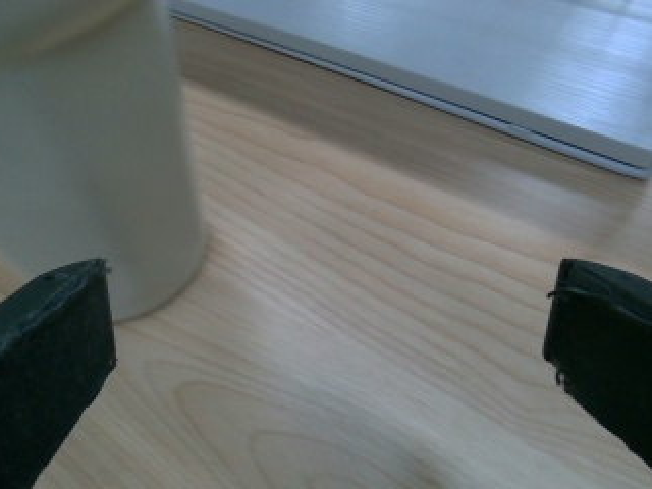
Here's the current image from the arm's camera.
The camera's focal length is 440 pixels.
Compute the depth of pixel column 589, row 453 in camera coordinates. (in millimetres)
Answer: 140
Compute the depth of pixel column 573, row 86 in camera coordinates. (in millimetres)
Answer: 228
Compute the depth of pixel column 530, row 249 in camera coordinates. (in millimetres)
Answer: 184
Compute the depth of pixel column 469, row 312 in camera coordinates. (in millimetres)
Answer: 166
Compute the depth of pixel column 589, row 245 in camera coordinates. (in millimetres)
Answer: 187
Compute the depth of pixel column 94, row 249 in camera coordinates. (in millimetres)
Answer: 129
